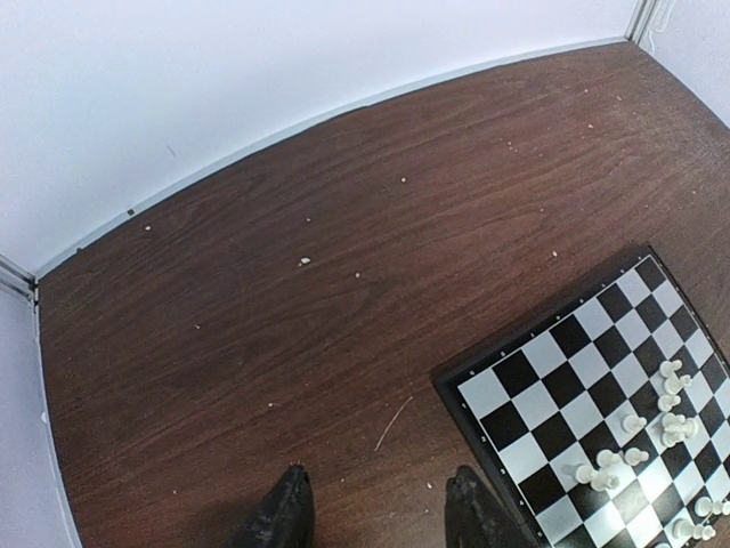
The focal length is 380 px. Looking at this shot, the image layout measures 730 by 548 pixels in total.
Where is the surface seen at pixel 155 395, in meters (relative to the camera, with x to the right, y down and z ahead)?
(-0.215, 0.108, 0.324)

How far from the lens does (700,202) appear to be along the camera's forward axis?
14.94 inches

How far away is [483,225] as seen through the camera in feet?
1.241

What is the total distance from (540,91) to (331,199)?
34.0 centimetres

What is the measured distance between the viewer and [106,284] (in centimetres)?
38.0

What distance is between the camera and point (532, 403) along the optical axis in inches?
11.39

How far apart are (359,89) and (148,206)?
31.2 cm

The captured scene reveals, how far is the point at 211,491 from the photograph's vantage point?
287mm

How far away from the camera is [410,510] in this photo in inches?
10.87

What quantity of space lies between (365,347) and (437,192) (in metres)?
0.182

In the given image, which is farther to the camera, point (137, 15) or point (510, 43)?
point (510, 43)

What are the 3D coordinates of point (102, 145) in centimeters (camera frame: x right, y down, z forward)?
(-31.1, -15.9, 34.2)

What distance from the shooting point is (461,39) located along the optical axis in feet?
1.496

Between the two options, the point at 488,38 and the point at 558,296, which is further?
the point at 488,38

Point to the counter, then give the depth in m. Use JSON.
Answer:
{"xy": [285, 285], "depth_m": 0.364}

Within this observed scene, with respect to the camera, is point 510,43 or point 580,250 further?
point 510,43

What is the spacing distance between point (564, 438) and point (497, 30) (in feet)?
1.759

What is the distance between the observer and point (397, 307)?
348 millimetres
